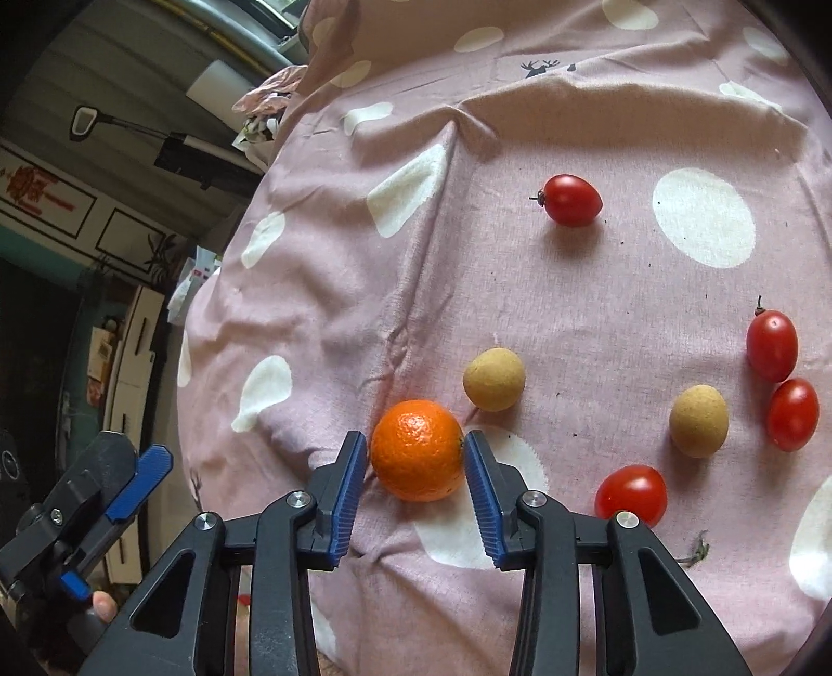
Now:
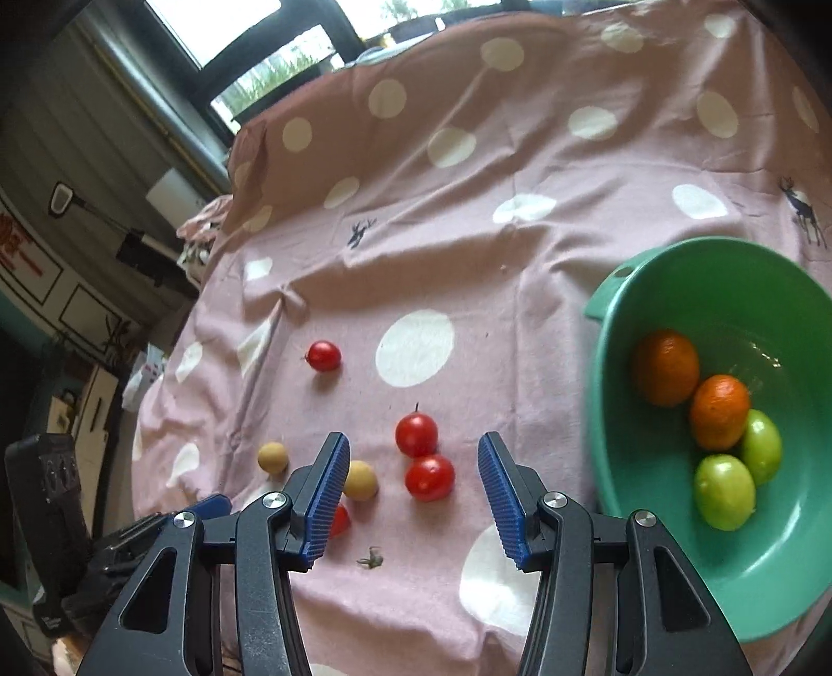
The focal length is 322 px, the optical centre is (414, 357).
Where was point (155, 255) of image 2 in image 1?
[200, 155]
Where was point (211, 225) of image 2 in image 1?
[278, 95]
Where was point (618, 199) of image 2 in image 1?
out of view
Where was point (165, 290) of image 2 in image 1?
[215, 193]
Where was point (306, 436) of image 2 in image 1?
[554, 334]
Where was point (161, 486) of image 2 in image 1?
[224, 428]
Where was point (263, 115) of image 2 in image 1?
out of view
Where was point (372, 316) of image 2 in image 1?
[622, 160]
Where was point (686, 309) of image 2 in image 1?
out of view
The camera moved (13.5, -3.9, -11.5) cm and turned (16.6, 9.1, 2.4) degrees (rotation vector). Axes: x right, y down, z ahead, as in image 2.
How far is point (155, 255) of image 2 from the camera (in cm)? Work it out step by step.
Match in image 1: (200, 155)
Lens distortion: too large to triangulate
Depth ≈ 97.2 cm
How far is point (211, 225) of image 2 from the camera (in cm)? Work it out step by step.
Match in image 1: (278, 95)
Lens distortion: too large to triangulate
Depth ≈ 61.1 cm
